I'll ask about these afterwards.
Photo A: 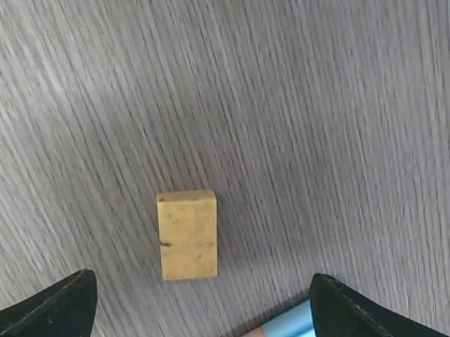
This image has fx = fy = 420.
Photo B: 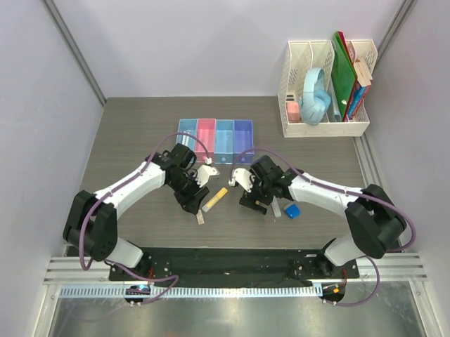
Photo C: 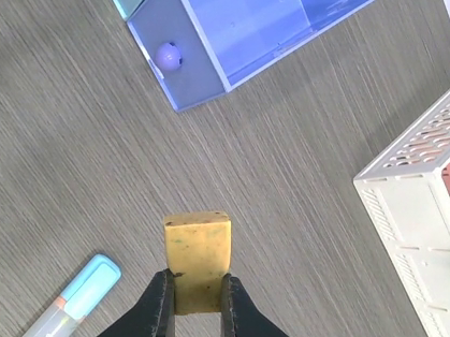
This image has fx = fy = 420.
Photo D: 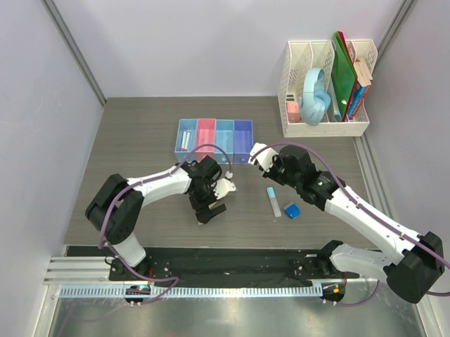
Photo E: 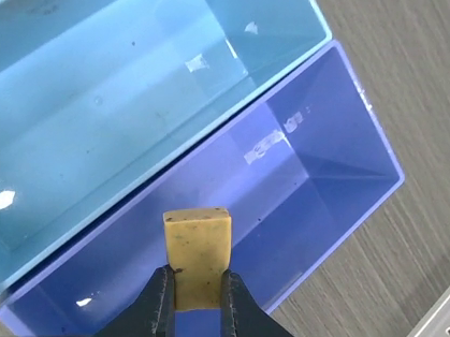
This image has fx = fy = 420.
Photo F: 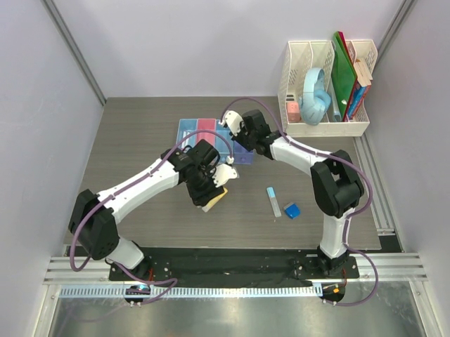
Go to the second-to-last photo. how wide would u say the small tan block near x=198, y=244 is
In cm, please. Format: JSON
{"answer_cm": 2.0}
